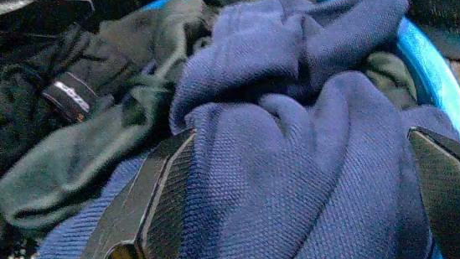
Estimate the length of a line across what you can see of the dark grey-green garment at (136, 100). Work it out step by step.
True size ≈ 14.5 cm
Edge pixels: (16, 227), (212, 21)
Apparent size = √((212 - 16)² + (227 - 21)²) = 284 px
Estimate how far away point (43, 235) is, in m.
0.134
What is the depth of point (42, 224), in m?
0.130
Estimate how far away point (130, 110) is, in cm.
13.8
